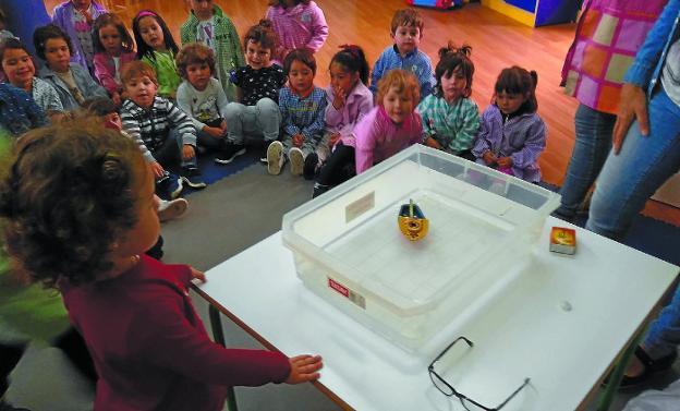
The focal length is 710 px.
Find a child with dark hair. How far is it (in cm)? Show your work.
Pixel: (255, 94)
Endpoints: (232, 160), (267, 20)
Size in pixels = √((267 - 232)² + (160 - 20)²) = 144 px
True size ≈ 70.4 cm
Depth = focal length · true size / size in pixels = 710 · 70.4 / 144 = 347.1 cm
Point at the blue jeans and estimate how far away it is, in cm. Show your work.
Pixel: (585, 157)
Endpoints: (567, 218), (599, 111)
Size in pixels = √((599 - 567)² + (218 - 111)²) = 112 px
True size ≈ 39.6 cm
Depth = focal length · true size / size in pixels = 710 · 39.6 / 112 = 251.0 cm
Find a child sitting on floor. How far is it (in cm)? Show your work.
Pixel: (512, 127)
Endpoints: (511, 174), (514, 65)
Size in pixels = √((514 - 511)² + (174 - 65)²) = 109 px
True size ≈ 45.5 cm
Depth = focal length · true size / size in pixels = 710 · 45.5 / 109 = 296.4 cm
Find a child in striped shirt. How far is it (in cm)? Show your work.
Pixel: (159, 131)
Endpoints: (129, 63), (192, 188)
Size in pixels = √((192 - 129)² + (188 - 63)²) = 140 px
True size ≈ 64.6 cm
Depth = focal length · true size / size in pixels = 710 · 64.6 / 140 = 327.6 cm
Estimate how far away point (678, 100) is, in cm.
191.4
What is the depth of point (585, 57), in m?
2.380
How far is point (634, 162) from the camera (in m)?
2.025
